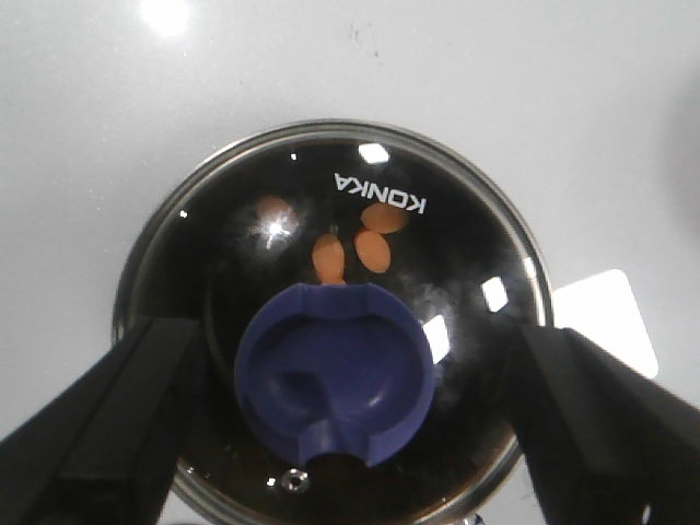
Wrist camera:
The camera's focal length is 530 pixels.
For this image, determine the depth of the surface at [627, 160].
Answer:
11.9 inches.
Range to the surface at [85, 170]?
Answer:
11.7 inches.
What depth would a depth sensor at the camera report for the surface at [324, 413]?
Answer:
6.5 inches.
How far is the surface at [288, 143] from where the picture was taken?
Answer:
8.1 inches.
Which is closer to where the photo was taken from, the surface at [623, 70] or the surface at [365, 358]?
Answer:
The surface at [365, 358].
